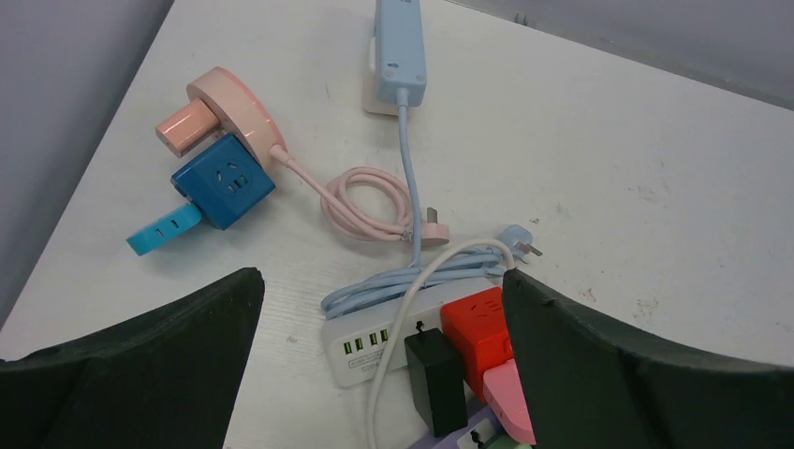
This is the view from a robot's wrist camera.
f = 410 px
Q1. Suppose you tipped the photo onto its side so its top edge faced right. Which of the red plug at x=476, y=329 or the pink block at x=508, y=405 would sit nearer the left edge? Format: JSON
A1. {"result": "the pink block"}

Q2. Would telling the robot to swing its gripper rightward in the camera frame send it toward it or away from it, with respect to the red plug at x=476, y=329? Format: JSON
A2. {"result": "toward it"}

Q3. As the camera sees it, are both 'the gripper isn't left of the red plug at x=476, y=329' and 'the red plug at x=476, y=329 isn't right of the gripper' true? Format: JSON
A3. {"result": "no"}

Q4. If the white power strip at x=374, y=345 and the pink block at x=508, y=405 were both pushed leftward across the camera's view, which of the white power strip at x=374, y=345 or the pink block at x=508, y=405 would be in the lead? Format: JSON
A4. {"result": "the white power strip"}

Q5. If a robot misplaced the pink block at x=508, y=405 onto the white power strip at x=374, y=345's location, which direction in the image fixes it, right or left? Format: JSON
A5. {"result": "right"}

